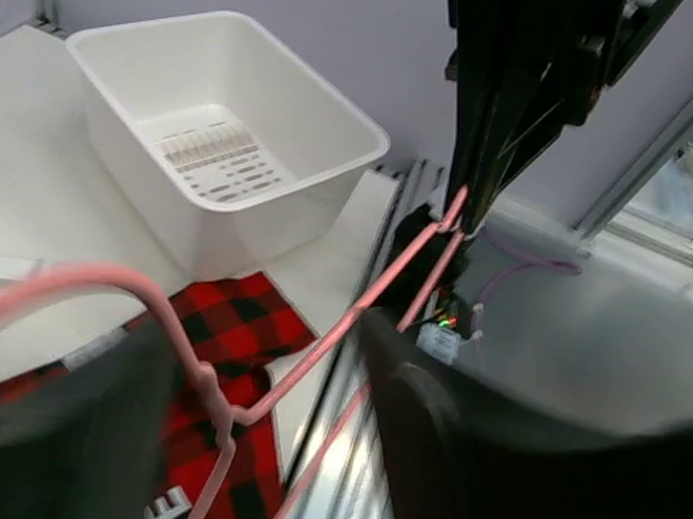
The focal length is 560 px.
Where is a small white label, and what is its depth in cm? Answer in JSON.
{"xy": [439, 341], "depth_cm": 69.5}
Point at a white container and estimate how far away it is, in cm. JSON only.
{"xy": [237, 151], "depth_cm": 82.5}
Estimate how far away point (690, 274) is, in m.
0.894
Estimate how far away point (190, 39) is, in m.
0.787
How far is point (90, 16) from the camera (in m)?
1.018
